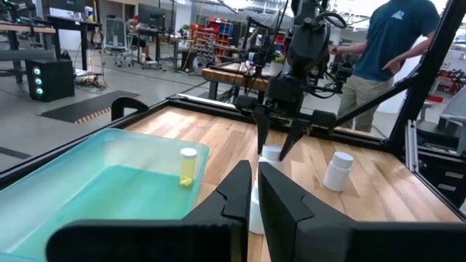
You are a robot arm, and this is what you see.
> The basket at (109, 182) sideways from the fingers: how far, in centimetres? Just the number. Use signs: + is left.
21.5
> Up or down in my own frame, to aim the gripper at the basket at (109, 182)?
down
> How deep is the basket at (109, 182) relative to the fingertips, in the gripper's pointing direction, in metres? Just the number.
0.234
